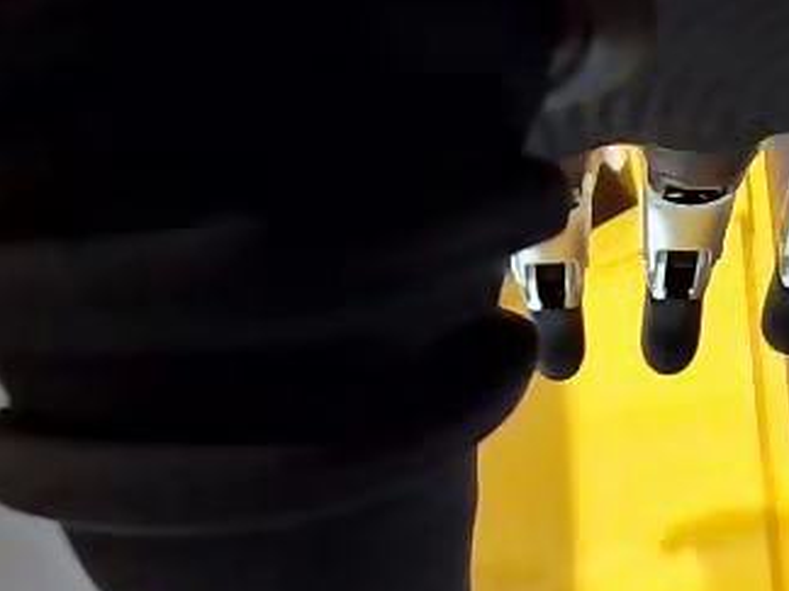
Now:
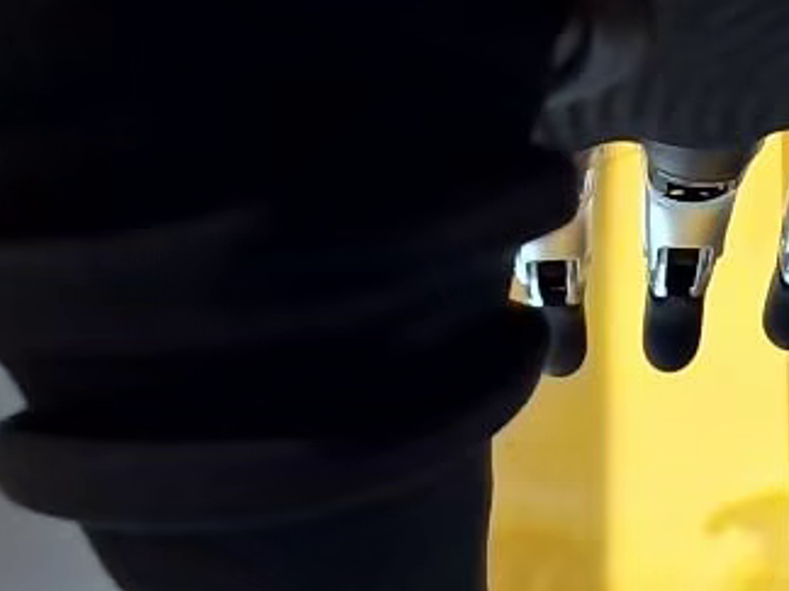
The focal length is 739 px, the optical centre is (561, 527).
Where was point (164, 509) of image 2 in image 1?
on the gripper
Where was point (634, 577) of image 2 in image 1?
out of view
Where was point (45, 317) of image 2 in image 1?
on the gripper
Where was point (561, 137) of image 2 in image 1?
on the gripper
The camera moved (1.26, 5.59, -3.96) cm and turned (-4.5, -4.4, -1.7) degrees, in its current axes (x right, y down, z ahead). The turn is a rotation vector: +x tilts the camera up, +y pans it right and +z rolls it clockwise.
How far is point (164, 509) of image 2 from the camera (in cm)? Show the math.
In image 1: it moves with the camera, so can't triangulate
Estimated depth: about 4.8 cm
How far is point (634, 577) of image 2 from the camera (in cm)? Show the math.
In image 1: out of view, so can't triangulate
Estimated depth: about 47.6 cm
